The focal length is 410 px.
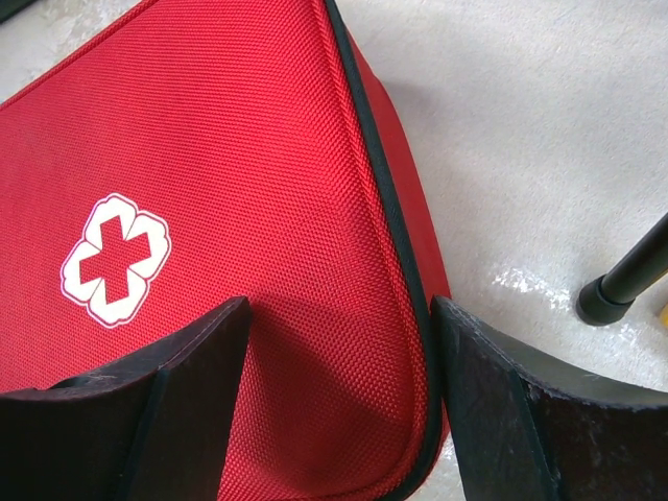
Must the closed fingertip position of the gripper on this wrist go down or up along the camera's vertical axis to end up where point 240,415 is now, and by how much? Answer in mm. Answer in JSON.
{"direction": "down", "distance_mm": 39}

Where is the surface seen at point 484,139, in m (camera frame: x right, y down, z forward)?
(0.075, -0.062, 0.216)

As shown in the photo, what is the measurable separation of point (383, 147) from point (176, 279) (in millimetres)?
96

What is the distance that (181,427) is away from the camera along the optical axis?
85mm

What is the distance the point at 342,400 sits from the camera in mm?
132

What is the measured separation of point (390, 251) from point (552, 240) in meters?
0.11

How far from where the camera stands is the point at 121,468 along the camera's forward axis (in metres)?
0.07

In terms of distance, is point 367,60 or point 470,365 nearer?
point 470,365

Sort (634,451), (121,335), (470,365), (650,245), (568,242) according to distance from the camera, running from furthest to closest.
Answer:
(568,242) → (121,335) → (650,245) → (470,365) → (634,451)

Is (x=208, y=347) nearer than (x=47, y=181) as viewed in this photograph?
Yes

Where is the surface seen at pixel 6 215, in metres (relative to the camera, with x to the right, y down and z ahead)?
(-0.179, -0.022, 0.217)

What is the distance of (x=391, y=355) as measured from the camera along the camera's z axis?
0.13 m

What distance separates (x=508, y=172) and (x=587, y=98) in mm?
50

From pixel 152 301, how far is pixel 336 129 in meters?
0.10

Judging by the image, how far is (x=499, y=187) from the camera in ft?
0.69

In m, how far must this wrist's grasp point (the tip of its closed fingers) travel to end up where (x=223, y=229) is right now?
0.05

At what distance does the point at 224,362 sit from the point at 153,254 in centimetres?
7.9

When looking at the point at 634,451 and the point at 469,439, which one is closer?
the point at 634,451

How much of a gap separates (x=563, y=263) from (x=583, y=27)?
4.72 inches

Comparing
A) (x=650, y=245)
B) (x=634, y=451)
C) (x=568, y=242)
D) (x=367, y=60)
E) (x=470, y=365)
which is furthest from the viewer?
(x=367, y=60)

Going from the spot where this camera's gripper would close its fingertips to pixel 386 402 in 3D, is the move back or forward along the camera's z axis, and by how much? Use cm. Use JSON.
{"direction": "back", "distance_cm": 2.4}

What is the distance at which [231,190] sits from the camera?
15.8cm

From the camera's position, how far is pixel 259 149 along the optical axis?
6.07 inches

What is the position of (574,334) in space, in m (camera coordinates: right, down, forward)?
(0.108, 0.036, 0.190)

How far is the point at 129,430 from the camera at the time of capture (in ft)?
0.21

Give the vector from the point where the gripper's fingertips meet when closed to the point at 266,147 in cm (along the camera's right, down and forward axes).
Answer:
(-2.7, -5.9, 0.3)

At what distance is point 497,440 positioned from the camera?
0.08 m
